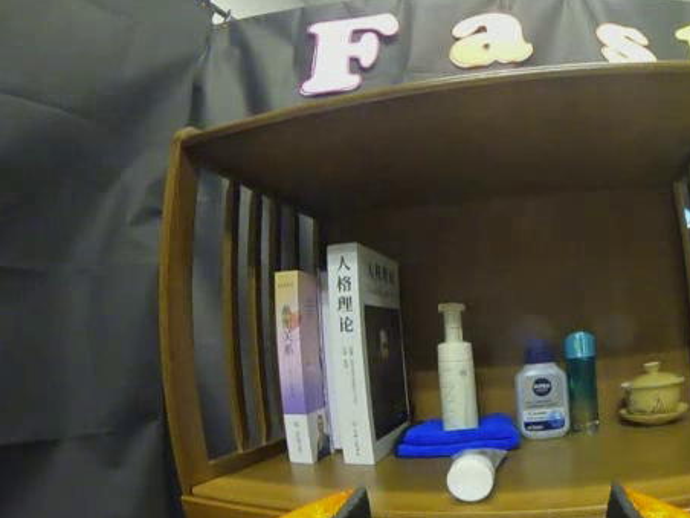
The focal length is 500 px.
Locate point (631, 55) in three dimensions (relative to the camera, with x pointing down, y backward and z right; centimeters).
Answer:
(-68.9, -113.6, 74.7)

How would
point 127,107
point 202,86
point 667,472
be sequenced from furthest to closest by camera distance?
point 202,86, point 127,107, point 667,472

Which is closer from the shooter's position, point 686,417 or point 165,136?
point 686,417

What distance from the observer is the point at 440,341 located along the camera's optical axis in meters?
0.68

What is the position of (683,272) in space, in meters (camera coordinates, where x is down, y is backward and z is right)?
(0.015, -0.562, 0.449)

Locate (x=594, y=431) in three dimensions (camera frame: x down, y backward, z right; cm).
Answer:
(23.2, -49.5, 28.1)

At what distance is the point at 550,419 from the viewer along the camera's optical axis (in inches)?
19.86

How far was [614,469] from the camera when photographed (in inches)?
13.96

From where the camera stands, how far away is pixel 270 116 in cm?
46.5

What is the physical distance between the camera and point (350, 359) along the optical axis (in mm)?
511

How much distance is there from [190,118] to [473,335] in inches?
42.91

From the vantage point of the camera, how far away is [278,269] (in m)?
0.63

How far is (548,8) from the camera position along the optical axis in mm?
1282

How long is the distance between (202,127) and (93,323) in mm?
669

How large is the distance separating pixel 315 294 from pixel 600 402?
1.322 ft

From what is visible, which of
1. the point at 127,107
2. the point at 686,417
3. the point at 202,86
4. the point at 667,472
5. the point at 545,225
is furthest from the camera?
the point at 202,86

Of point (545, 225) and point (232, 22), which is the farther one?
point (232, 22)

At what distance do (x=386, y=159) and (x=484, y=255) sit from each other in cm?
23.0

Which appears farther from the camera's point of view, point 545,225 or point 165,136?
point 165,136

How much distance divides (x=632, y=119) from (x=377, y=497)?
473 mm

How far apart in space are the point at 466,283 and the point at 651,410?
0.32 m

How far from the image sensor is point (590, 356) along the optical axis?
51.3 centimetres

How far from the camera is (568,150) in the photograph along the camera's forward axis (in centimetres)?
51.0
